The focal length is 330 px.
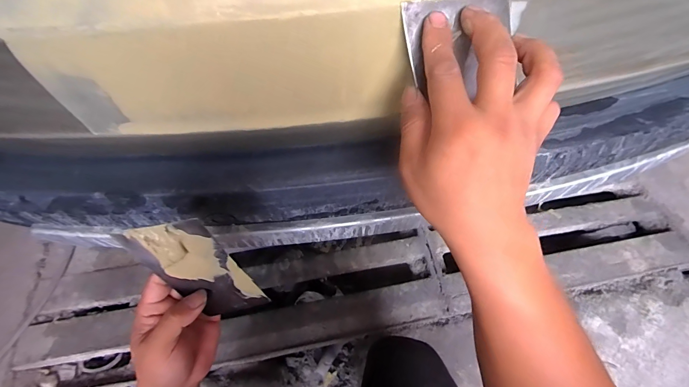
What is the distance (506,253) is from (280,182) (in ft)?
0.748

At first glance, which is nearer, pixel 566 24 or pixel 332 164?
pixel 566 24

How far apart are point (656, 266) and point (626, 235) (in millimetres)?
110

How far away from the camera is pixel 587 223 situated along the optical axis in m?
1.008

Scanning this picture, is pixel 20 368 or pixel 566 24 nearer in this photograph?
pixel 566 24

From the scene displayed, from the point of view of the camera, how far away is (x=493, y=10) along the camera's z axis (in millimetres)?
223

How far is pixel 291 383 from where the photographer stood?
0.927 m

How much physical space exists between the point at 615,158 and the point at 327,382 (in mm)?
893

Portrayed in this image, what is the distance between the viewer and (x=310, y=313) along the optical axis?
879mm

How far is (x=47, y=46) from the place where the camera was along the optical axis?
221 millimetres

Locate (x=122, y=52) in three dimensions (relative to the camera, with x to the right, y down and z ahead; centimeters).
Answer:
(-15.5, -9.8, 22.8)

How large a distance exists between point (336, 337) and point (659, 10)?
83.8 centimetres

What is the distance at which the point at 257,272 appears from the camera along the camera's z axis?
0.937 m

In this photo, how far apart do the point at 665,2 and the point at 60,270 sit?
51.16 inches

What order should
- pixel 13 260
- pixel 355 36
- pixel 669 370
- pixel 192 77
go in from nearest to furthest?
pixel 355 36 → pixel 192 77 → pixel 669 370 → pixel 13 260

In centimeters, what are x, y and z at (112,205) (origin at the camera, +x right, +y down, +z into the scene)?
(-25.0, 1.3, 35.2)

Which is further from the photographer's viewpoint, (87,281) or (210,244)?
(87,281)

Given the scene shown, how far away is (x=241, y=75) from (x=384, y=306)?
757 mm

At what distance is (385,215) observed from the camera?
433 mm

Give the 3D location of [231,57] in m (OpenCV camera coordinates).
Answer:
(-0.083, -0.101, 0.241)

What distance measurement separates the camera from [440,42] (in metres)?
0.208

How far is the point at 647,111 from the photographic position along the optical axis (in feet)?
1.264

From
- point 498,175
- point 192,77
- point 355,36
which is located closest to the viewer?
point 498,175
